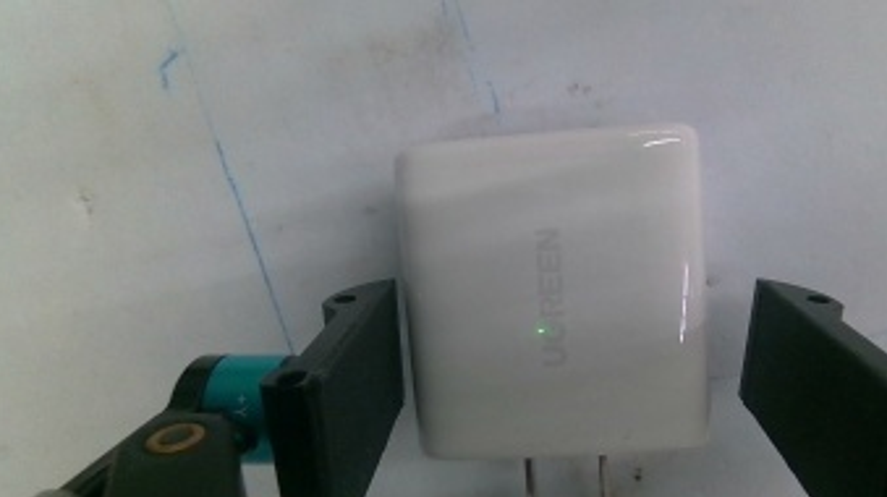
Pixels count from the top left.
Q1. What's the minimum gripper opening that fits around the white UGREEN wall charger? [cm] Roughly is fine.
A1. 4 cm

